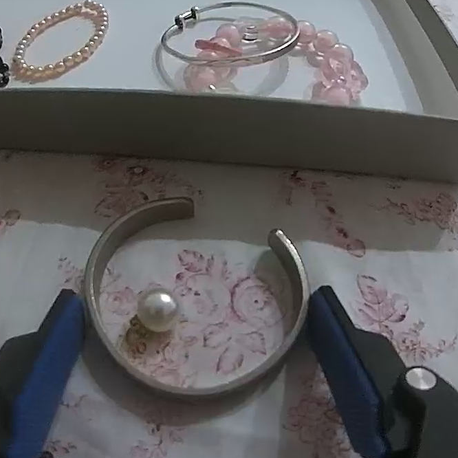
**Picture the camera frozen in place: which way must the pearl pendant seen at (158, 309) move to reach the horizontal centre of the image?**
right

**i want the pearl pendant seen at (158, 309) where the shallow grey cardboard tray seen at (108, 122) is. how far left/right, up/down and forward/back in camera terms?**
2.0 cm to the left, 5.8 cm up, 2.9 cm forward

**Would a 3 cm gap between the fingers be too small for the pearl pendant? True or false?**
false

